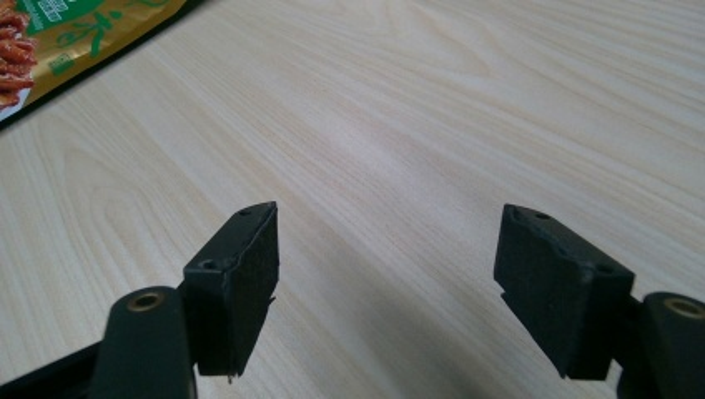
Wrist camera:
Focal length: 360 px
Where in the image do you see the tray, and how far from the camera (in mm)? not in this picture
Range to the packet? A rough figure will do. approximately 236 millimeters
